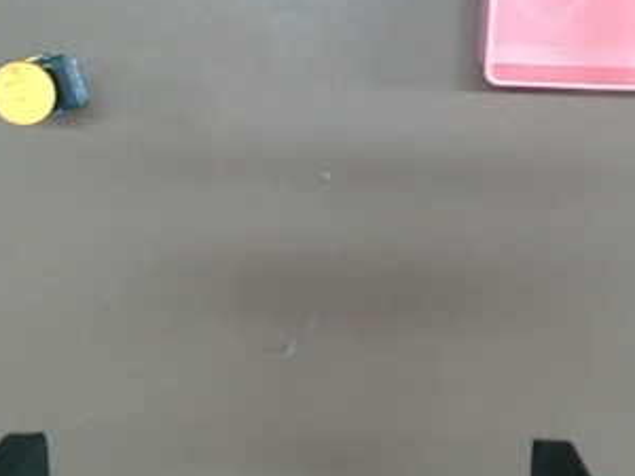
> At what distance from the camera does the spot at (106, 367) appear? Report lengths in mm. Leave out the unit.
630
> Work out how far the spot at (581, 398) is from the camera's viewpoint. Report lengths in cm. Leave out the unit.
63.0
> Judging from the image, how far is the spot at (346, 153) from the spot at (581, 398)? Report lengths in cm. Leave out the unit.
26.1
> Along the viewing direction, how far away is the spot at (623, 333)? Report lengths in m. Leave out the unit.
0.615
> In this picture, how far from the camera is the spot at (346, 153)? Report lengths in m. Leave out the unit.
0.584
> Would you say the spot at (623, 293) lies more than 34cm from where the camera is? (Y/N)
Y
